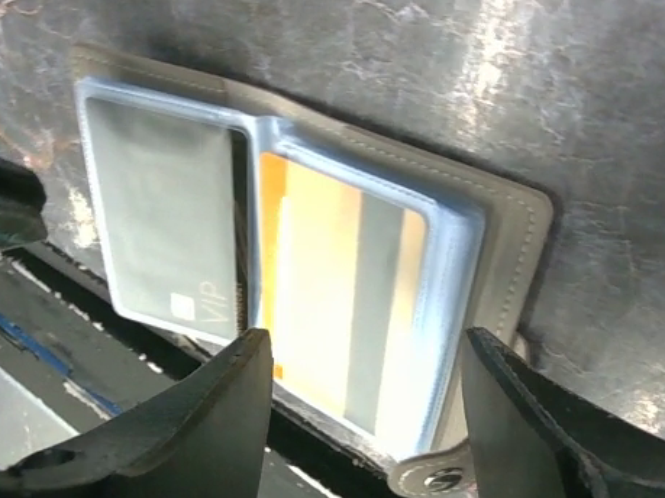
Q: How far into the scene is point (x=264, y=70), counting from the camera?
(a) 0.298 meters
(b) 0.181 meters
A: b
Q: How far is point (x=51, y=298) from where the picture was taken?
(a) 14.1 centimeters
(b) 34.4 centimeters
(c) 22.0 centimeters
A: b
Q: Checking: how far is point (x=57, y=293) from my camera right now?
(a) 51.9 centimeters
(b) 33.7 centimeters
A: b
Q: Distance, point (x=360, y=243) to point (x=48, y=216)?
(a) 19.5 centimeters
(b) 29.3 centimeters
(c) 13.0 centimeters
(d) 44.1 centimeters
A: a
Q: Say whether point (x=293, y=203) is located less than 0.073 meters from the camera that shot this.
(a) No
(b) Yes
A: a
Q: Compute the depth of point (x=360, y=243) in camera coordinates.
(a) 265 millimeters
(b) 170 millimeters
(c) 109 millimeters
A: b
